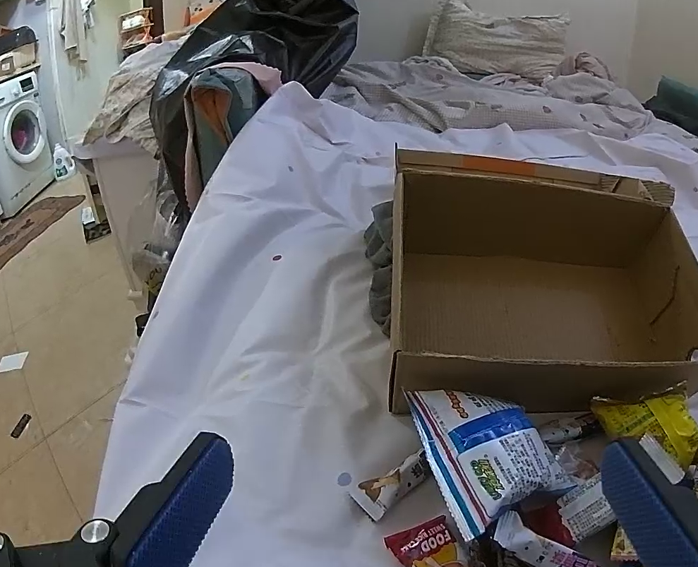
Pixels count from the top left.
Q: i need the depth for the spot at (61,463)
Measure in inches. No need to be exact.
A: 32 inches
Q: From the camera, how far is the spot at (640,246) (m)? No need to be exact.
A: 0.39 metres
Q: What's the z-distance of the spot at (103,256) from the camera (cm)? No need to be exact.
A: 156 centimetres
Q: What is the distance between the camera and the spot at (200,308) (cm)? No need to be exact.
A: 42 centimetres
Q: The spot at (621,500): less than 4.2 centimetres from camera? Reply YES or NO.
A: NO
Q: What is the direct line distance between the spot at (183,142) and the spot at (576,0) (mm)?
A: 1717 millimetres
